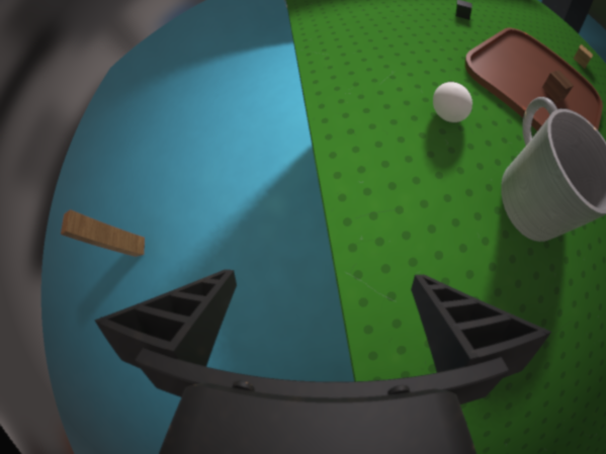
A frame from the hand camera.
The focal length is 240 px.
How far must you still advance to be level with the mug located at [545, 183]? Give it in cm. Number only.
4.4
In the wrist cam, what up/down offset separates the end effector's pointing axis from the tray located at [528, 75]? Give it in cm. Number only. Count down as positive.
-17.0
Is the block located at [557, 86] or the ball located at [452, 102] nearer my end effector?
ball
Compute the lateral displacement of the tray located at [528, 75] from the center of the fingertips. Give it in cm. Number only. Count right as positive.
29.5
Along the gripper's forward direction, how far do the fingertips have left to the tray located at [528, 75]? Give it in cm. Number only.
20.1
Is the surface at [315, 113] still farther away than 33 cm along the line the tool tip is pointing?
No.
